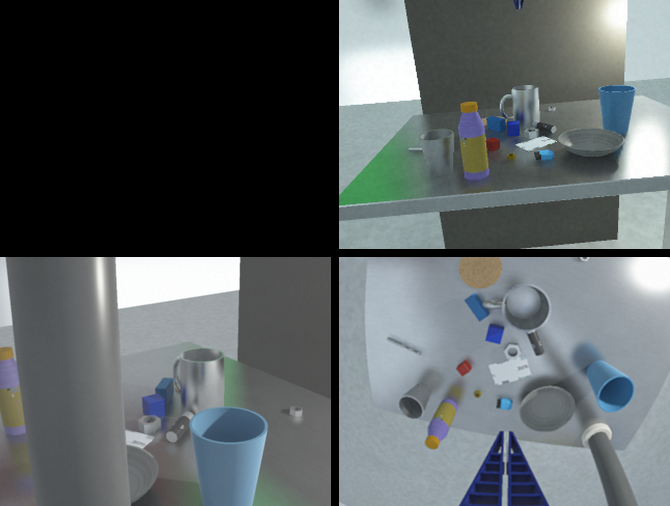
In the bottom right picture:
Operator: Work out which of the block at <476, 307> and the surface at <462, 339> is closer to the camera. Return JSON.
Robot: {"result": "block at <476, 307>"}
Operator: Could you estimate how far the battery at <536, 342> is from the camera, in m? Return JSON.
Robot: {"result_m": 0.400}
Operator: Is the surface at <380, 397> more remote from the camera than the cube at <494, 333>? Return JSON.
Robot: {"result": true}
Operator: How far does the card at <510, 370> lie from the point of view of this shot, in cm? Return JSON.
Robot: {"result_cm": 45.3}
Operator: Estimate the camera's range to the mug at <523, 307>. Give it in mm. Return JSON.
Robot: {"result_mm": 384}
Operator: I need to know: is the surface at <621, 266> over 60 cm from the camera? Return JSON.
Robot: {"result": false}
